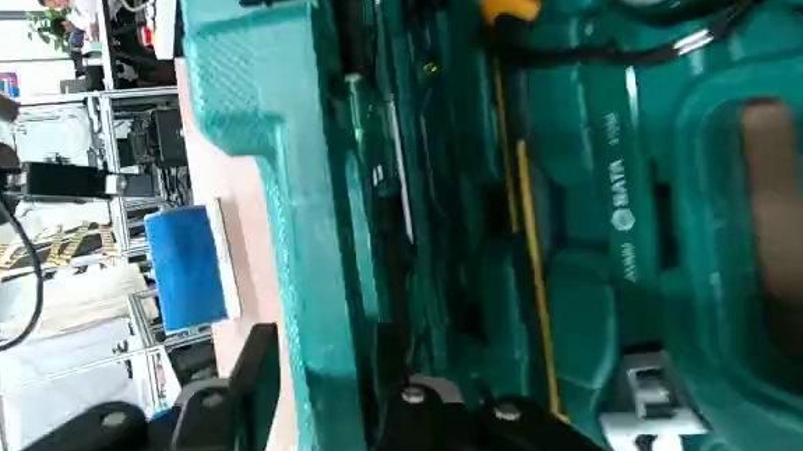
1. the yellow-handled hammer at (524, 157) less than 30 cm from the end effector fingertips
yes
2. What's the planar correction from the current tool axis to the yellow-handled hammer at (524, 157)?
right 9.4 cm / up 4.0 cm
